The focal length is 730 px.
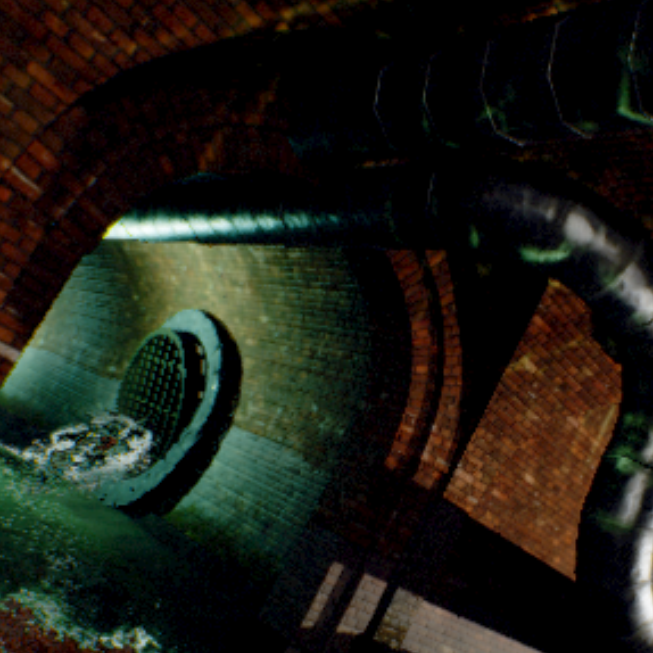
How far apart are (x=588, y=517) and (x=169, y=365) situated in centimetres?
836

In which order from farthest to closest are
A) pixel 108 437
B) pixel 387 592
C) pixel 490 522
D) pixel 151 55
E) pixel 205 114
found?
pixel 108 437 > pixel 490 522 > pixel 387 592 > pixel 205 114 > pixel 151 55

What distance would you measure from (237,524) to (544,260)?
6.23 metres

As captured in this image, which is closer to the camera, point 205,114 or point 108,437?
point 205,114

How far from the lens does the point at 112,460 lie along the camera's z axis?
12.7 m

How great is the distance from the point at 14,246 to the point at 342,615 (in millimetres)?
4119

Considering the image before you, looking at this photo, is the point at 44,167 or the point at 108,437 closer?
the point at 44,167

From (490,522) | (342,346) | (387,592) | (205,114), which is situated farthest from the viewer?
(342,346)

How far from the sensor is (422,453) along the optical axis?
709 cm

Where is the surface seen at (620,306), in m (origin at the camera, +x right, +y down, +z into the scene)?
(1.99, -0.14, 4.75)

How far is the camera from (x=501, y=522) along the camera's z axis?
798 centimetres

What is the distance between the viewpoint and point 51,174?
5.21 meters

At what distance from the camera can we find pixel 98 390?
15.3m

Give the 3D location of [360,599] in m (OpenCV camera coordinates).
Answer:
(0.33, 2.67, 6.82)

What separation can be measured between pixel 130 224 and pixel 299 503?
4.09 m

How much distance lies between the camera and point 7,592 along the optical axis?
659 centimetres

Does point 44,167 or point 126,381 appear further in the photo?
point 126,381

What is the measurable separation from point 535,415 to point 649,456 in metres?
2.41

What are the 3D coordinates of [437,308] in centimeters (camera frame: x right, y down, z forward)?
(111, -15, 711)

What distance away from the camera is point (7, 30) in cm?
486

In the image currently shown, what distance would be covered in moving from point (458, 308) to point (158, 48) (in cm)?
342

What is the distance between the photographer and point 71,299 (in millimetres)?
18673

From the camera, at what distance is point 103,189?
552 cm
